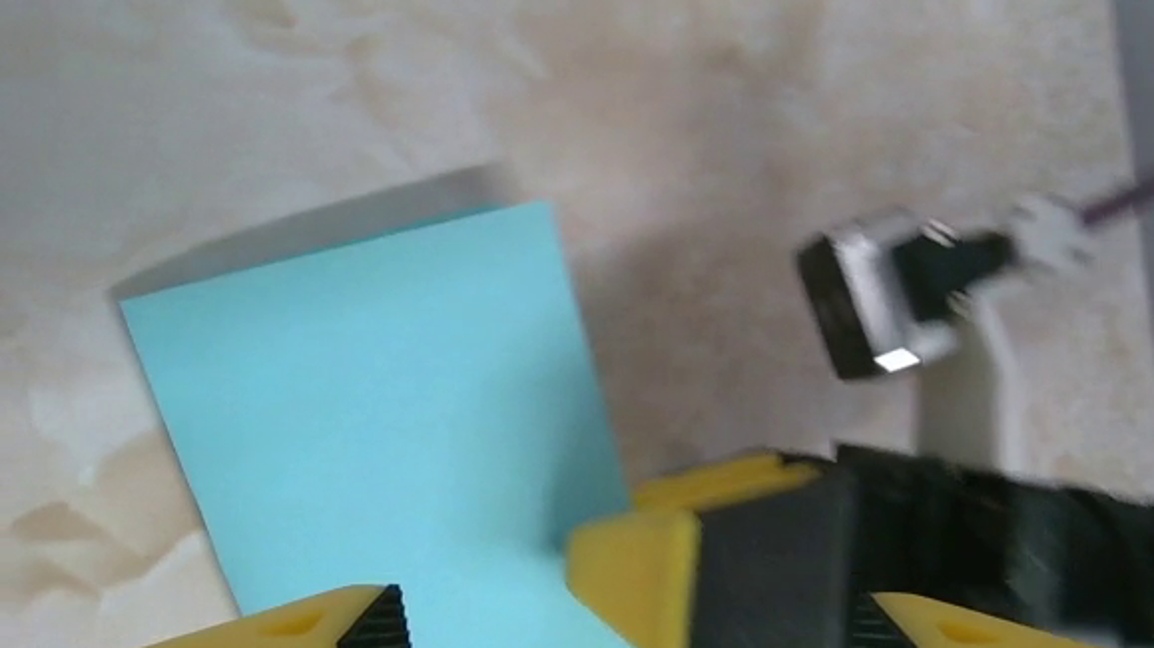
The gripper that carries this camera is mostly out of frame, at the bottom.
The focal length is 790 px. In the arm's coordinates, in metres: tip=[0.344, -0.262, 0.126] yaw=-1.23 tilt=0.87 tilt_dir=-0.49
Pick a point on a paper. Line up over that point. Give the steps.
Paper: pixel (383, 413)
Going straight down, the gripper lands at: (312, 522)
Gap right in the picture ≈ 0.015 m
Gap up in the picture ≈ 0.025 m
Picture right, in the arm's axes = (cos(yaw), sin(yaw)) = (cos(-1.23), sin(-1.23)) = (0.334, -0.942)
Picture up, in the arm's axes = (-sin(yaw), cos(yaw)) = (0.942, 0.334)
Move = gap right × picture right + gap up × picture up = 0.015 × (0.334, -0.942) + 0.025 × (0.942, 0.334) = (0.029, -0.006) m
Target = tip + move = (0.344, -0.262) + (0.029, -0.006) = (0.373, -0.268) m
Length of the move = √(0.029² + (-0.006)²) = 0.030 m
Already lined up (within 0.02 m)? 0.030 ≥ 0.02, so no
